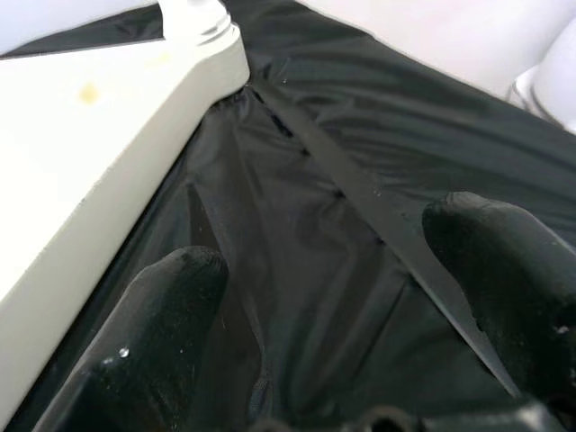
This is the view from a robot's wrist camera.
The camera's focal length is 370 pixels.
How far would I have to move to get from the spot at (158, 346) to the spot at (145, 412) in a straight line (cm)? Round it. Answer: About 1 cm
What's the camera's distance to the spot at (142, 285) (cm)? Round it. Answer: About 8 cm
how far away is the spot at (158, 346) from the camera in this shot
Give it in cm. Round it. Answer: About 7 cm
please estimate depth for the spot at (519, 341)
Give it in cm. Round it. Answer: About 7 cm
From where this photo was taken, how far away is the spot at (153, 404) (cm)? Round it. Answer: About 6 cm
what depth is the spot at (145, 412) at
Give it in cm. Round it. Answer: About 6 cm
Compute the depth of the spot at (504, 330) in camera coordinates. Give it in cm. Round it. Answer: About 7 cm
